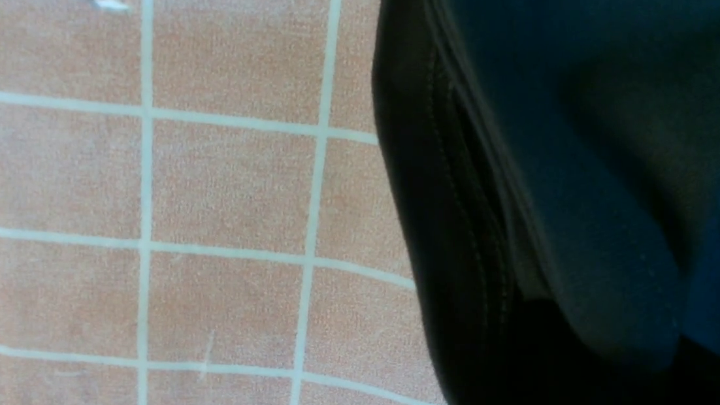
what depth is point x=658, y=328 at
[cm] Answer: 8.3cm
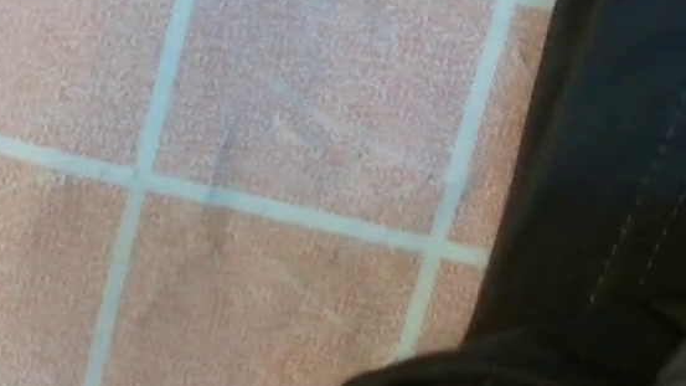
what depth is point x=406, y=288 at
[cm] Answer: 17.7cm
